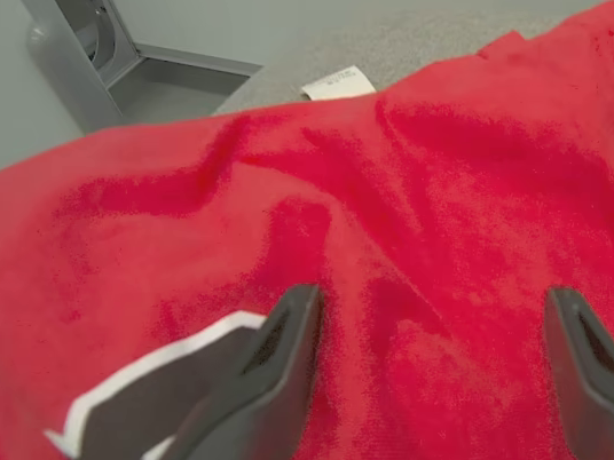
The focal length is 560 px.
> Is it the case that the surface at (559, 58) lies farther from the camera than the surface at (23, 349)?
yes
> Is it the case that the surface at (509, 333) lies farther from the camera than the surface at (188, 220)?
no
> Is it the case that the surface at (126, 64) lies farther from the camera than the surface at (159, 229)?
yes
